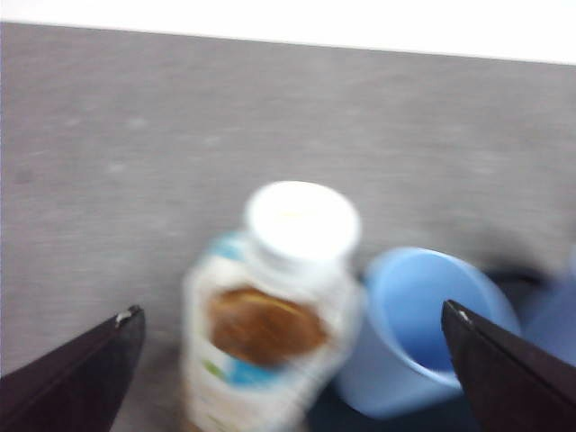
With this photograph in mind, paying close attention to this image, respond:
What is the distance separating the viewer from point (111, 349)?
10.2 centimetres

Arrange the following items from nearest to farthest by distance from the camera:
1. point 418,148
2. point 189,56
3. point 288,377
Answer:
point 288,377, point 418,148, point 189,56

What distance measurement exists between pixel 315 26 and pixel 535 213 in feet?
1.309

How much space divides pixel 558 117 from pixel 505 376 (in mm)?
674

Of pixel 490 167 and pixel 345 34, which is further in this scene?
pixel 345 34

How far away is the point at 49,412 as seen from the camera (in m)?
0.082

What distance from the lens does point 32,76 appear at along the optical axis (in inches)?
18.41

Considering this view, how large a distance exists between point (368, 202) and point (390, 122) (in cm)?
15.6

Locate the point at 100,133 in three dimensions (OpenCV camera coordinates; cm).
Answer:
(-20.2, -8.6, 42.7)

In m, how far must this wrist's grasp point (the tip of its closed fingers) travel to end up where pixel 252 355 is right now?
0.027

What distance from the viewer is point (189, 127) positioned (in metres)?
0.461

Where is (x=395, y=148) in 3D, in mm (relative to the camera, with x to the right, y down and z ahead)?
(125, -84, 506)

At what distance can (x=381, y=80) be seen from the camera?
603mm

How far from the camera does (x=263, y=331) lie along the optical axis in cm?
13.4

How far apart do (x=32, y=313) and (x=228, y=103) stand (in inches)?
12.27

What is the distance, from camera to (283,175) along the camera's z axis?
1.438 ft

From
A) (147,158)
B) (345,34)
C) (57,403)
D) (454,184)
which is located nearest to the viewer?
(57,403)

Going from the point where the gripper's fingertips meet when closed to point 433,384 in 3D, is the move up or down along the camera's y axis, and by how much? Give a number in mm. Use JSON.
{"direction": "down", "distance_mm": 62}

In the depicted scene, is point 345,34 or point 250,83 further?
point 345,34

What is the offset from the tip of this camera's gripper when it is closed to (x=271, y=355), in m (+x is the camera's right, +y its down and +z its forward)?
(-0.009, 0.017, 0.014)

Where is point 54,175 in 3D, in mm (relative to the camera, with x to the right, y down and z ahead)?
(-222, -38, 380)

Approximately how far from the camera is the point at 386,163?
0.484 metres

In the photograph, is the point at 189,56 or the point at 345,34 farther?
the point at 345,34

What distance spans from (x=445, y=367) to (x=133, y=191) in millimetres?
303

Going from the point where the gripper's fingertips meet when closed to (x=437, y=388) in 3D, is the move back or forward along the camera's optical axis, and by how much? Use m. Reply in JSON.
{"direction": "forward", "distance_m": 0.103}

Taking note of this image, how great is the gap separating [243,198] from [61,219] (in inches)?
6.28

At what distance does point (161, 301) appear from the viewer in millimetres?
321
